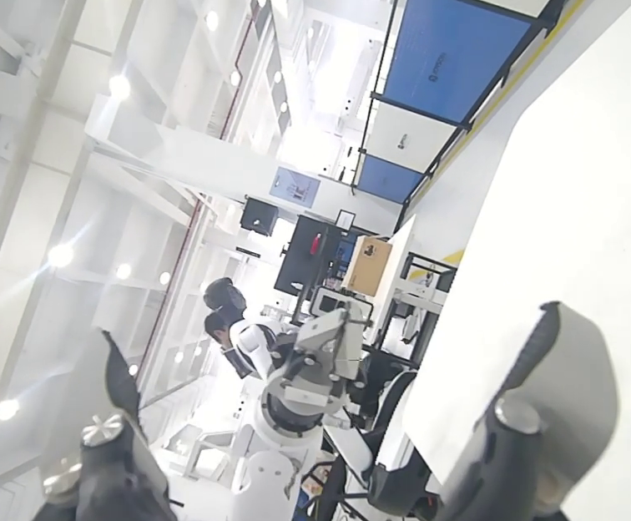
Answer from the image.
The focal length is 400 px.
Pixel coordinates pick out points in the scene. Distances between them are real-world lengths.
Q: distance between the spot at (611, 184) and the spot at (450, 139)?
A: 14 ft
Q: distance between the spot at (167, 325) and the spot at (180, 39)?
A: 14 ft
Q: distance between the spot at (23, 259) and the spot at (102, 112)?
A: 6 ft
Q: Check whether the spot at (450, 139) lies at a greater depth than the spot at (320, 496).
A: Yes
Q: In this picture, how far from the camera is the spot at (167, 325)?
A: 20 ft
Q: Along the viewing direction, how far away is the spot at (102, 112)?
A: 14 ft
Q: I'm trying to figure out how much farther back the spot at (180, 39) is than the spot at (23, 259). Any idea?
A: 5 ft
